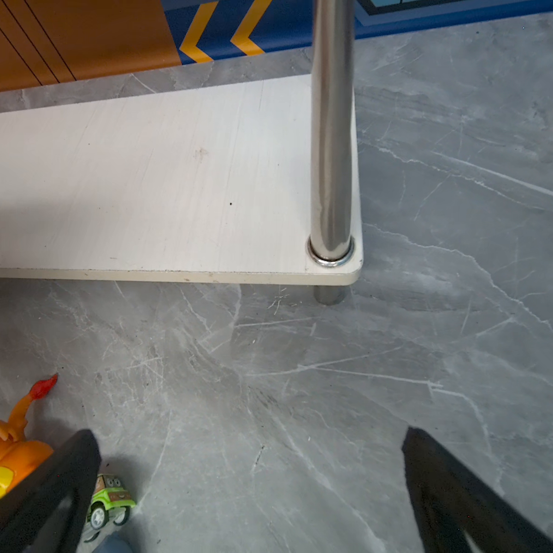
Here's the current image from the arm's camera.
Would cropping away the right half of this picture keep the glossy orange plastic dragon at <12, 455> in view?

yes

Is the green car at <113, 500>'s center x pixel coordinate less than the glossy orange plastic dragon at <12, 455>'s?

no

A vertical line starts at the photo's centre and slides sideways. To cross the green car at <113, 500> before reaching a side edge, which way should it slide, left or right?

left

